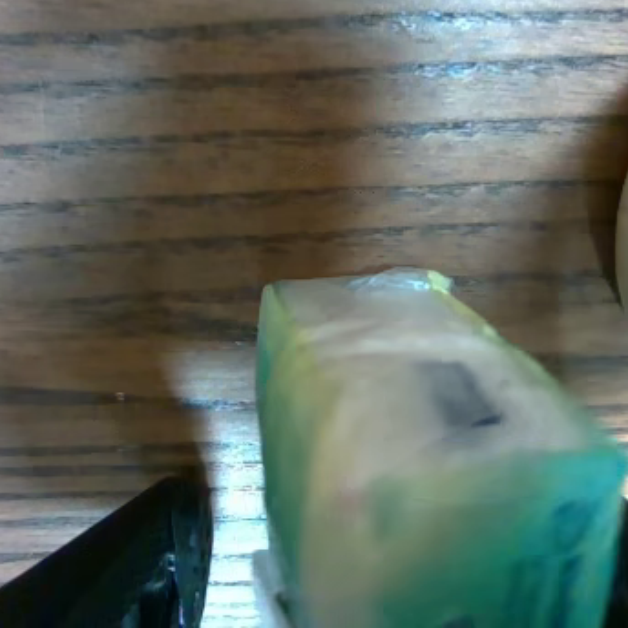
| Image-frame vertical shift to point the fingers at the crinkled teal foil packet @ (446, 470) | up |
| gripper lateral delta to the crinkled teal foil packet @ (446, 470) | right 0.6cm |
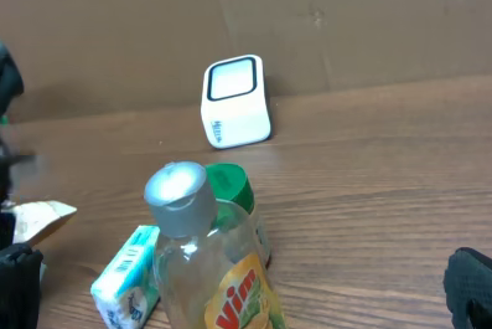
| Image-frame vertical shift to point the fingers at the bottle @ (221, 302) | down |
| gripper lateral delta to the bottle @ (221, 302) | left 1.7cm |
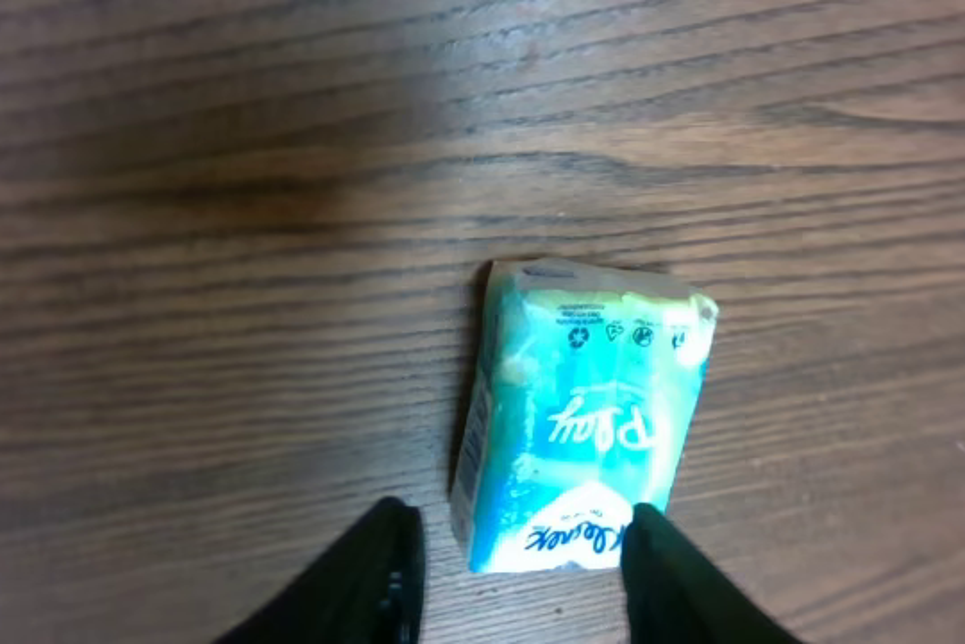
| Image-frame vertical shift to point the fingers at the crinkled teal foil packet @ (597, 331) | up |
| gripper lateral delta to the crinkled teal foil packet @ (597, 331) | right 1.8cm |
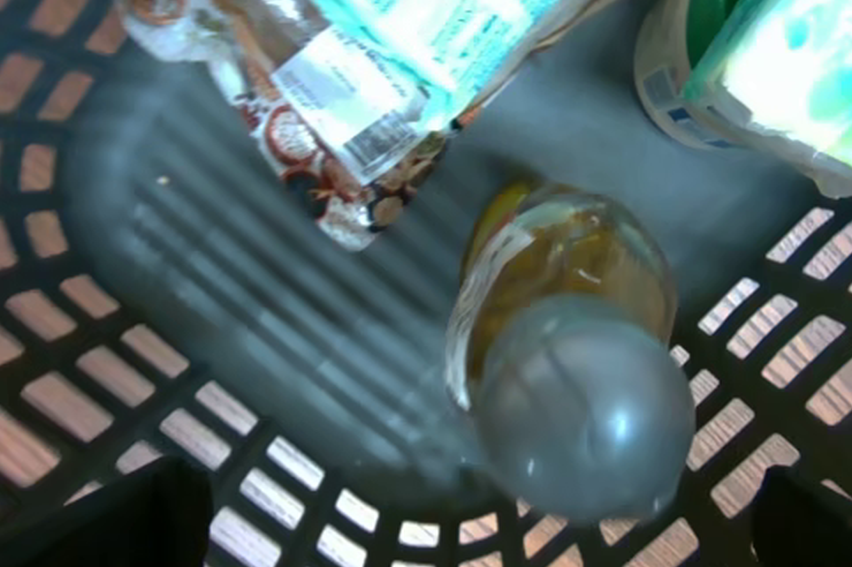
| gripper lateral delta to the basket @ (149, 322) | left 13.1cm |
